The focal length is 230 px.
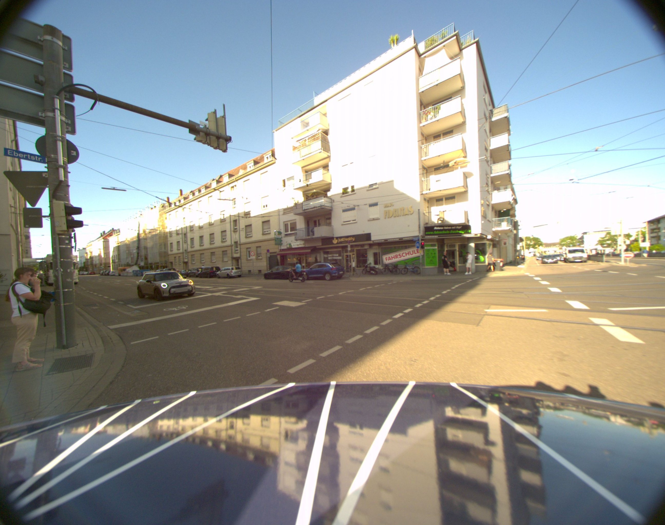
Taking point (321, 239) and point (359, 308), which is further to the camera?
point (321, 239)

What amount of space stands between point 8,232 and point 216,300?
2066 centimetres

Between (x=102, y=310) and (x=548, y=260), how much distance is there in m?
50.3

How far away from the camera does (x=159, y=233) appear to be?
52.4 metres

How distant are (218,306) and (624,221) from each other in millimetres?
41534

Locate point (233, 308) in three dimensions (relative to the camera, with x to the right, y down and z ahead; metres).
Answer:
(-3.99, 1.70, 9.27)

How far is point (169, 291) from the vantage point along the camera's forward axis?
11.6 meters

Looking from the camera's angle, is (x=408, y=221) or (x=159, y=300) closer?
(x=159, y=300)

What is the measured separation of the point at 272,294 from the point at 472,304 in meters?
9.07

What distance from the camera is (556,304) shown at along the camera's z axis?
6.79 metres

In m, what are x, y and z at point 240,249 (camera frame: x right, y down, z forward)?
(-14.03, -2.42, 35.08)

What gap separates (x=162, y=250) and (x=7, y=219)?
123 ft

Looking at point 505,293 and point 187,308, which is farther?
point 187,308

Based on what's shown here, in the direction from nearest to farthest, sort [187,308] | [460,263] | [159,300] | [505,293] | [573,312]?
1. [573,312]
2. [505,293]
3. [187,308]
4. [159,300]
5. [460,263]

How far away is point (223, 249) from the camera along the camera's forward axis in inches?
1500

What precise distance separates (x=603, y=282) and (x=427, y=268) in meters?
10.3

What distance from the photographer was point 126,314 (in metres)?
9.55

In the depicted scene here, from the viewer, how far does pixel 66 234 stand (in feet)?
15.0

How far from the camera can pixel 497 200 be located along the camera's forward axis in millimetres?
23531

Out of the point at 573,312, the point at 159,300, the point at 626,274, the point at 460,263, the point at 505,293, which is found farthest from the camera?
the point at 460,263

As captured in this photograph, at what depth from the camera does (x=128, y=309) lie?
10.6m

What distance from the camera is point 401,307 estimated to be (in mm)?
7497

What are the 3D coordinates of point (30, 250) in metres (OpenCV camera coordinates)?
(-69.68, -3.39, 53.56)
